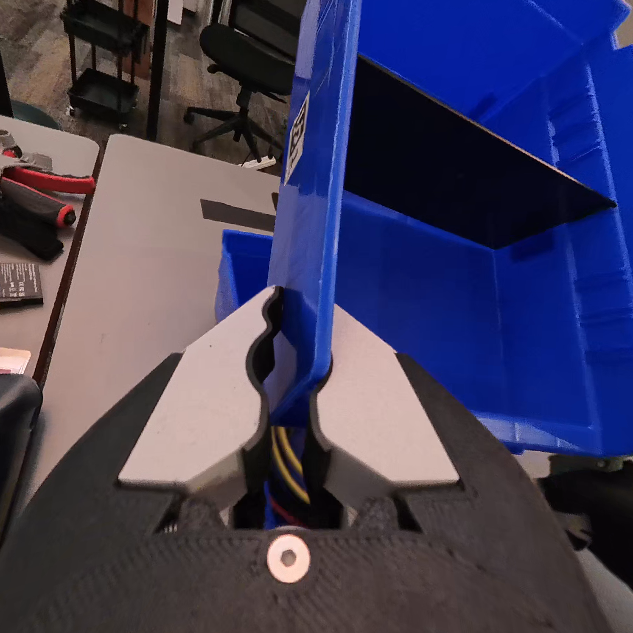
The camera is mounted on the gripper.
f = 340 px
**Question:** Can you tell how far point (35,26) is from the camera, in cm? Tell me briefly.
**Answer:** In this image, the depth of point (35,26) is roughly 206.3 cm.

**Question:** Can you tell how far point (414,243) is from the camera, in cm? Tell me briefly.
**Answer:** In this image, the depth of point (414,243) is roughly 24.0 cm.

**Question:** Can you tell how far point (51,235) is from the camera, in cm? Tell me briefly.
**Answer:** In this image, the depth of point (51,235) is roughly 37.3 cm.

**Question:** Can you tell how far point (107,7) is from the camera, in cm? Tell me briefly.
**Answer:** In this image, the depth of point (107,7) is roughly 161.1 cm.

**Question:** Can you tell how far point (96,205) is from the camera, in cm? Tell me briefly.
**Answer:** In this image, the depth of point (96,205) is roughly 42.4 cm.

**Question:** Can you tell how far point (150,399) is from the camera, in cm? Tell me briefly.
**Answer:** In this image, the depth of point (150,399) is roughly 7.7 cm.

